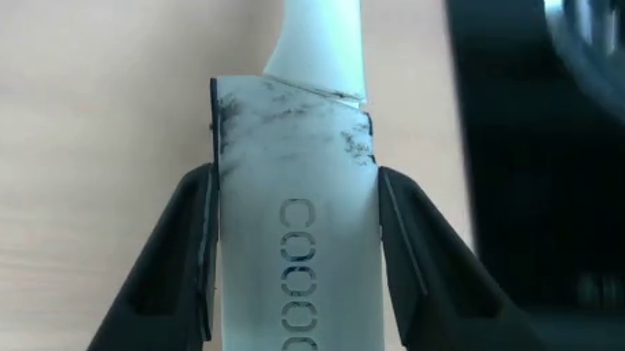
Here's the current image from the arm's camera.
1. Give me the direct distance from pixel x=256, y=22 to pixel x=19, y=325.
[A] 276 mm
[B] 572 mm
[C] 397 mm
[A] 276 mm
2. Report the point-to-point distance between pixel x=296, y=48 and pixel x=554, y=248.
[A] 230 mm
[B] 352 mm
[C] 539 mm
[A] 230 mm
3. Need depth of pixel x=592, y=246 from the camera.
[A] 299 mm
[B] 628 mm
[A] 299 mm
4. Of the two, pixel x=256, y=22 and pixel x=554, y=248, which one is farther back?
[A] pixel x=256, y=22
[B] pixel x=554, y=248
[A] pixel x=256, y=22
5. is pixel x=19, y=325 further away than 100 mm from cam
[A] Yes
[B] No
[A] Yes
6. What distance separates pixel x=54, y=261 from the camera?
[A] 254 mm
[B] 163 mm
[A] 254 mm
